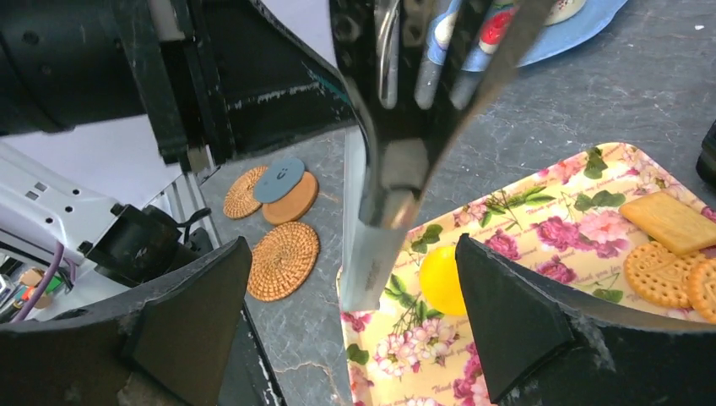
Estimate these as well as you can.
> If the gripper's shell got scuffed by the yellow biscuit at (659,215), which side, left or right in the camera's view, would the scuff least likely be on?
left
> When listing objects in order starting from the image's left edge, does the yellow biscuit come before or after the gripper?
after
